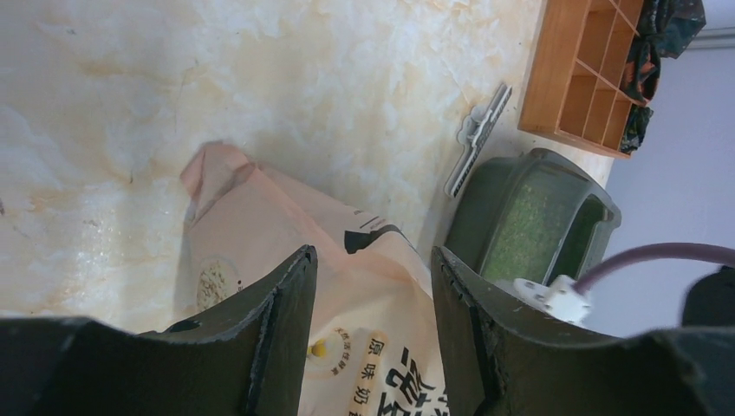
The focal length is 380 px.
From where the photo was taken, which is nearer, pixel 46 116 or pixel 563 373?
pixel 563 373

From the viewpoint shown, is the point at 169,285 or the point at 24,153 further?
the point at 169,285

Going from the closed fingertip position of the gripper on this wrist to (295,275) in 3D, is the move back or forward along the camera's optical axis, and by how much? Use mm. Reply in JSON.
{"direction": "back", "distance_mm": 39}

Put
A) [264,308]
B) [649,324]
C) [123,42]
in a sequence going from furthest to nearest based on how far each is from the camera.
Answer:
1. [649,324]
2. [123,42]
3. [264,308]

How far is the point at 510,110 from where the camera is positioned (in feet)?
1.51

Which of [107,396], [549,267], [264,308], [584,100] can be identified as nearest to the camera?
[107,396]

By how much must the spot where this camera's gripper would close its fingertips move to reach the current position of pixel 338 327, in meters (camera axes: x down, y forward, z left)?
(0.036, 0.026, 0.017)

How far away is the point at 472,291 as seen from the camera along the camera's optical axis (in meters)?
0.10

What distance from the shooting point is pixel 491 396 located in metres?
0.07

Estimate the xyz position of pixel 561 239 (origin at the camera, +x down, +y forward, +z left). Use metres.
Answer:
(0.030, 0.358, -0.180)

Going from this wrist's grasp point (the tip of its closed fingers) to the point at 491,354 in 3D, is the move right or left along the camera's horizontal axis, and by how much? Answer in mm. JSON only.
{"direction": "right", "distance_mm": 24}

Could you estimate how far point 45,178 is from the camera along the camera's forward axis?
0.19 m

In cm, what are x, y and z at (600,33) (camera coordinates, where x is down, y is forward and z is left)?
(-23.0, 48.8, -29.8)

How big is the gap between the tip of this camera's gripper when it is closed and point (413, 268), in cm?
3.0

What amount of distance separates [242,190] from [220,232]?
0.03 m

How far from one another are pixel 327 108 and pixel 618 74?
0.48 metres

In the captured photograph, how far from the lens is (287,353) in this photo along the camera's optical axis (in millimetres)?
96

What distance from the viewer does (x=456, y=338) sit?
10.4cm

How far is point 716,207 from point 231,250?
88.3 centimetres

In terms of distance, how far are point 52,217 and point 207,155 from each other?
0.09m

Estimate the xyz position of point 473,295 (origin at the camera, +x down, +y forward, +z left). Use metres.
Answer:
(0.022, 0.095, -0.026)

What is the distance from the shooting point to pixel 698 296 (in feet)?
0.61

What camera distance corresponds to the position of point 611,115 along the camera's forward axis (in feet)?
1.94

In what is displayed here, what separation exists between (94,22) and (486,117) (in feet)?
1.10

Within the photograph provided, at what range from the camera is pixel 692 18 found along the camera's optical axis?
569mm

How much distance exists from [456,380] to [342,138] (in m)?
0.23

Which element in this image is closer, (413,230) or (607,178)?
(413,230)
